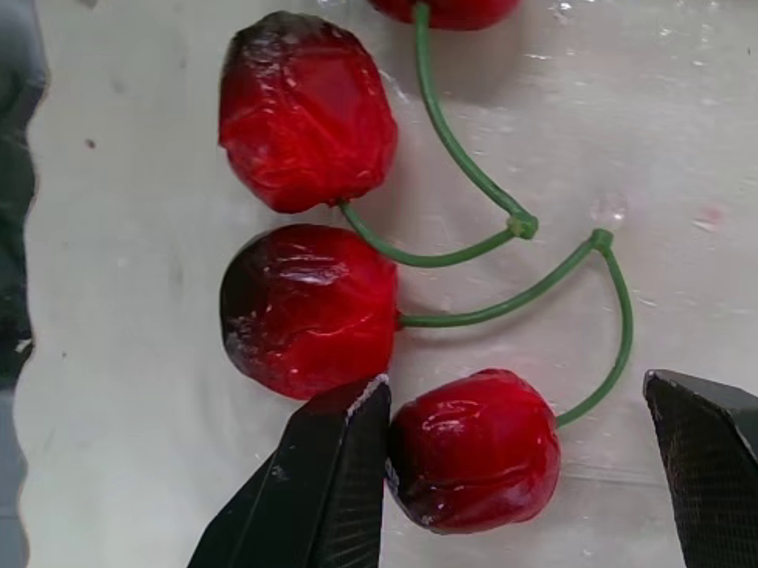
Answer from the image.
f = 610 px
Q1. What should the robot do to move the stem seen at x=423, y=14 to where the red cherry seen at x=308, y=128 is? Give the distances along the camera's left/right, up/down and forward/back.
A1. left: 1.6cm, down: 2.1cm and back: 0.9cm

Q2. Based on the photo, is the red cherry narrow enough to grip with fingers that open to 5.3cm?
A2. yes

